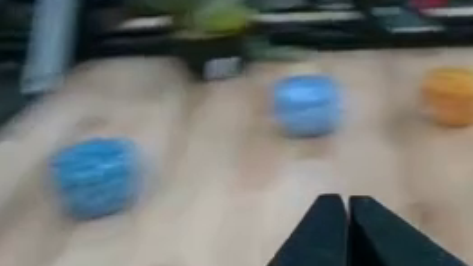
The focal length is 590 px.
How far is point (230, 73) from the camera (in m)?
0.66
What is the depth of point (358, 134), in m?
0.52
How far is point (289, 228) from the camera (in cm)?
39.6
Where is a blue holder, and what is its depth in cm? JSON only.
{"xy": [96, 167], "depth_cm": 40.8}
